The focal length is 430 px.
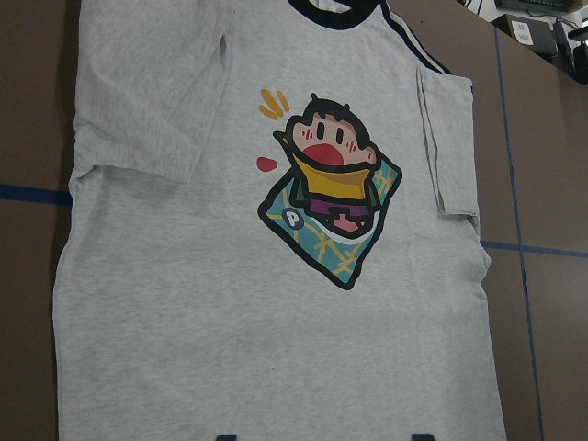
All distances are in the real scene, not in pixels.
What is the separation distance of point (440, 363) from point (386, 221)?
7.34 inches

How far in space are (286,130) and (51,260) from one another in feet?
0.807

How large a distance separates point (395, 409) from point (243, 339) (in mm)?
207

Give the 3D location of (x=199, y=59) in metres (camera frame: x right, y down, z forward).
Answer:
(-0.086, -0.149, 0.389)

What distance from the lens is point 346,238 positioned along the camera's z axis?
1.513 feet

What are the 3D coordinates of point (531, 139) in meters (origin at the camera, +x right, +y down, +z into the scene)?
(0.431, -0.153, 0.776)

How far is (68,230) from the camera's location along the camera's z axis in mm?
306

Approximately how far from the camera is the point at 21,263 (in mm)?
285

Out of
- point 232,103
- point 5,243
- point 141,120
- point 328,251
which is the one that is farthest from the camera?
point 328,251

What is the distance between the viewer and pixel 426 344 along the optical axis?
1.677 feet

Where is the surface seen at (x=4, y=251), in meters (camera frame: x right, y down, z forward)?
(-0.191, 0.019, 0.280)

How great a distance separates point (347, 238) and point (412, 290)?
115 mm

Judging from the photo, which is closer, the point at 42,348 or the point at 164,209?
the point at 42,348

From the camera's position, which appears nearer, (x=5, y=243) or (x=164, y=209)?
(x=5, y=243)

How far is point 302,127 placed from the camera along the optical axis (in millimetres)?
451

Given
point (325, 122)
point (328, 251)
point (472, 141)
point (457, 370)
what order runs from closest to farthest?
point (328, 251) → point (325, 122) → point (457, 370) → point (472, 141)

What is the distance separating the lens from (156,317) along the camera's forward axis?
1.082 ft

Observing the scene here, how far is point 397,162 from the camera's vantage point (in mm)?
536

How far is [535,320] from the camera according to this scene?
67.8 centimetres

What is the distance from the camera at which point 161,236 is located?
341 millimetres

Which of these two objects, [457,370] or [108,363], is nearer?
[108,363]

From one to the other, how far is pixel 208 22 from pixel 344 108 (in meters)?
0.177

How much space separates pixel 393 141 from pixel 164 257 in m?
0.329
